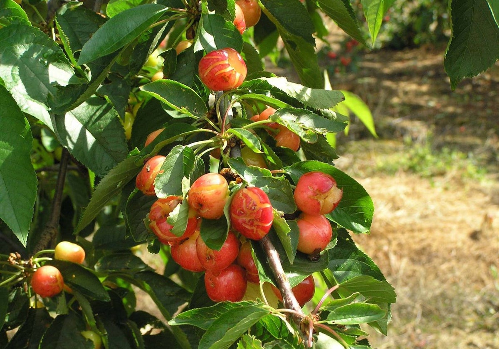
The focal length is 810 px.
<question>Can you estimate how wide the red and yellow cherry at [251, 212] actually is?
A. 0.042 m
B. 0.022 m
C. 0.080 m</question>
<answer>B</answer>
